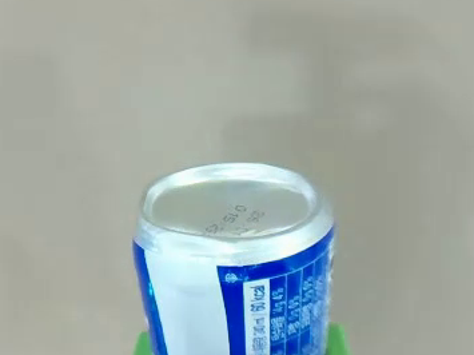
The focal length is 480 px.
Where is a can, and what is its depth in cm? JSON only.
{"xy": [234, 239], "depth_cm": 9.3}
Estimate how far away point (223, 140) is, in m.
0.229
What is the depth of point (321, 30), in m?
0.208
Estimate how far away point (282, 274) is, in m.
0.094
